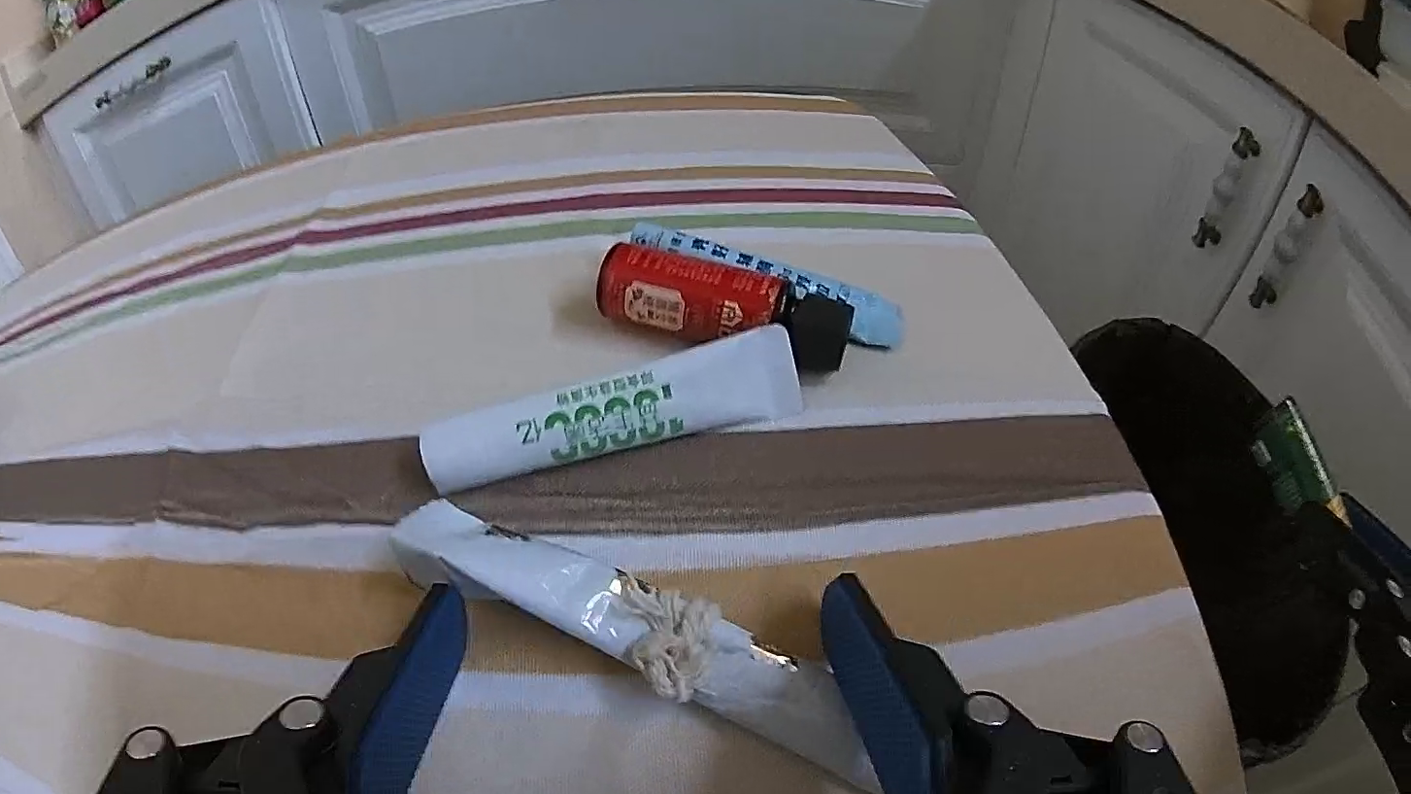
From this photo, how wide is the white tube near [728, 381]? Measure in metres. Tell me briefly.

The width across the white tube near [728, 381] works out to 0.018 metres.

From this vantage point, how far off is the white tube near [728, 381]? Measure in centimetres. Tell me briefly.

The camera is separated from the white tube near [728, 381] by 14.8 centimetres.

